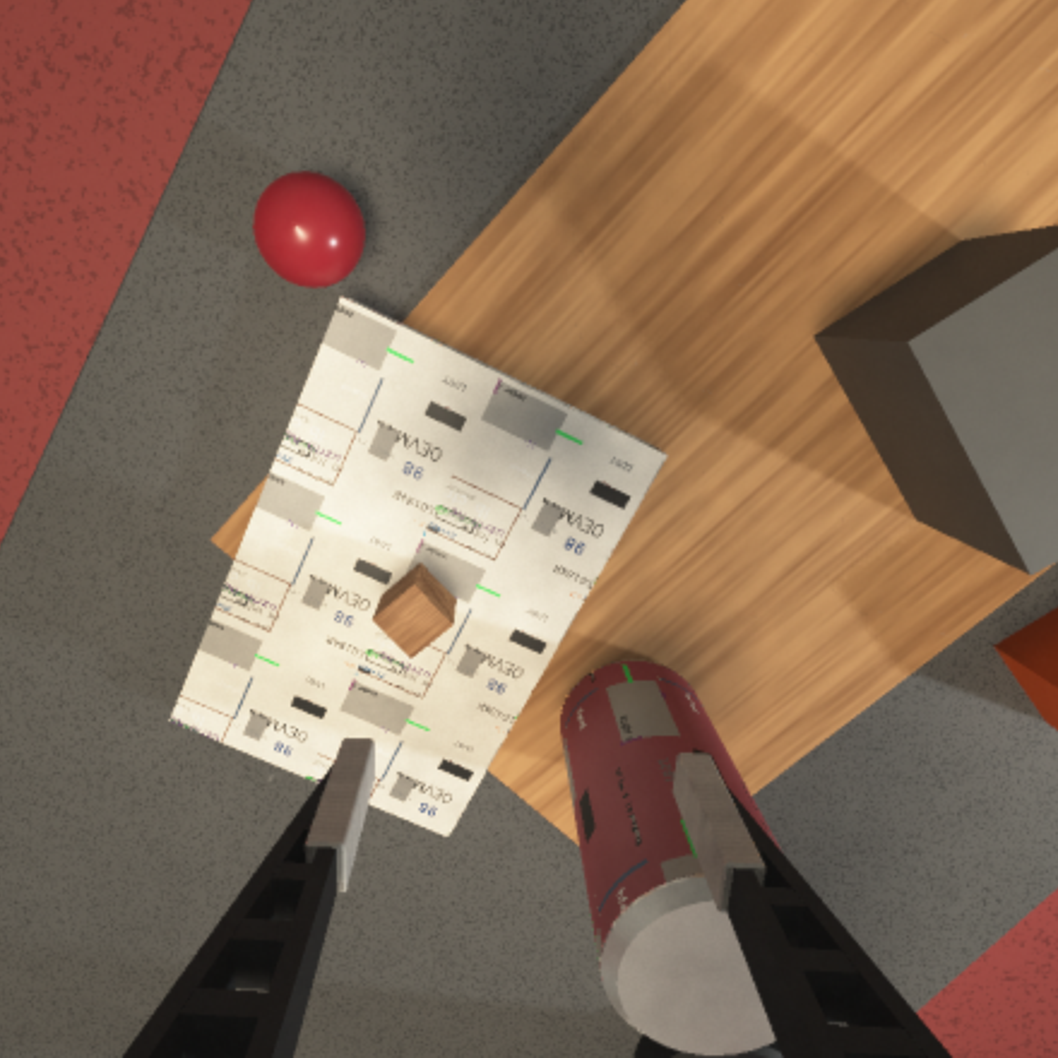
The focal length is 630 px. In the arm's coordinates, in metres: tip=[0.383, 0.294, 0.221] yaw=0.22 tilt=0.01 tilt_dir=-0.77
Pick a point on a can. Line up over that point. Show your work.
Can: pixel (652, 862)
Going straight down, the gripper lands at: (508, 554)
Gap right in the picture: about 0.042 m
Gap up in the picture: about -0.059 m
Picture right, in the arm's axes = (cos(yaw), sin(yaw)) = (cos(0.22), sin(0.22)) = (0.976, 0.218)
Picture up, in the arm's axes = (-sin(yaw), cos(yaw)) = (-0.218, 0.976)
Move = gap right * picture right + gap up * picture up = 0.042 * (0.976, 0.218) + (-0.059) * (-0.218, 0.976) = (0.054, -0.048) m
New position = tip + move = (0.383, 0.294) + (0.054, -0.048) = (0.437, 0.246) m
Distance to move = sqrt(0.054^2 + (-0.048)^2) = 0.072 m
Already lined up (within 0.02 m)? 0.072 >= 0.02, so no
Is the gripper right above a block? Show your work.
Block: pixel (414, 611)
Going straight down, the gripper lands at: (508, 554)
Gap right in the picture: about -0.036 m
Gap up in the picture: about -0.015 m
Picture right, in the arm's axes = (cos(yaw), sin(yaw)) = (cos(0.22), sin(0.22)) = (0.976, 0.218)
Picture up, in the arm's axes = (-sin(yaw), cos(yaw)) = (-0.218, 0.976)
Move = gap right * picture right + gap up * picture up = -0.036 * (0.976, 0.218) + (-0.015) * (-0.218, 0.976) = (-0.032, -0.022) m
New position = tip + move = (0.383, 0.294) + (-0.032, -0.022) = (0.351, 0.272) m
Distance to move = sqrt((-0.032)^2 + (-0.022)^2) = 0.039 m
Lined up (within 0.02 m)? 0.039 >= 0.02, so no
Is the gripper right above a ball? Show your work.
Ball: pixel (308, 229)
Going straight down, the gripper lands at: (508, 554)
Gap right in the picture: about -0.073 m
Gap up in the picture: about 0.123 m
Picture right, in the arm's axes = (cos(yaw), sin(yaw)) = (cos(0.22), sin(0.22)) = (0.976, 0.218)
Picture up, in the arm's axes = (-sin(yaw), cos(yaw)) = (-0.218, 0.976)
Move = gap right * picture right + gap up * picture up = -0.073 * (0.976, 0.218) + 0.123 * (-0.218, 0.976) = (-0.098, 0.104) m
New position = tip + move = (0.383, 0.294) + (-0.098, 0.104) = (0.285, 0.398) m
Distance to move = sqrt((-0.098)^2 + 0.104^2) = 0.143 m
Lined up (within 0.02 m)? 0.143 >= 0.02, so no
